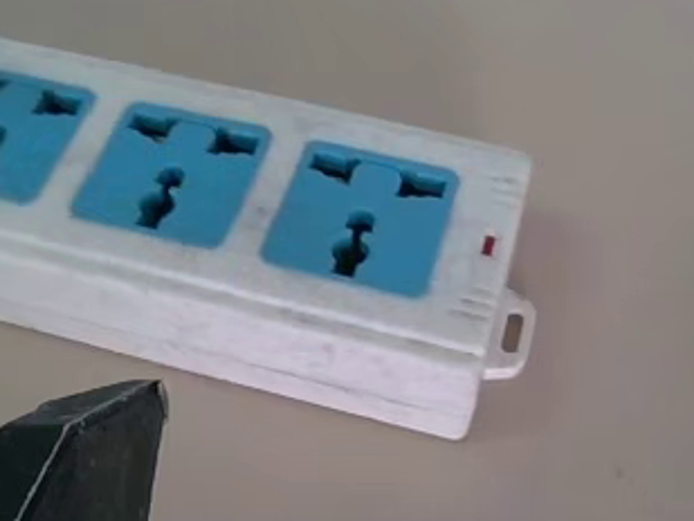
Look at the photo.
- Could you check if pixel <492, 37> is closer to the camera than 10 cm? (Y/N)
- N
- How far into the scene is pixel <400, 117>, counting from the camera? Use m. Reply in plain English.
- Pixel <400, 117> appears at a camera distance of 0.244 m.
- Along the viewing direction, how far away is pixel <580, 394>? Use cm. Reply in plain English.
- The estimated depth of pixel <580, 394> from the camera is 19.7 cm.
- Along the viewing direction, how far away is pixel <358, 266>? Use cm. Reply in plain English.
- Looking through the camera, pixel <358, 266> is about 17.9 cm away.
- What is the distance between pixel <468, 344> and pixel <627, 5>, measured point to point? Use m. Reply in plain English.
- From pixel <468, 344> to pixel <627, 5> it is 0.157 m.
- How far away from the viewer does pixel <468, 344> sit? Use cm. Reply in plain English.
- Pixel <468, 344> sits 16.6 cm from the camera.
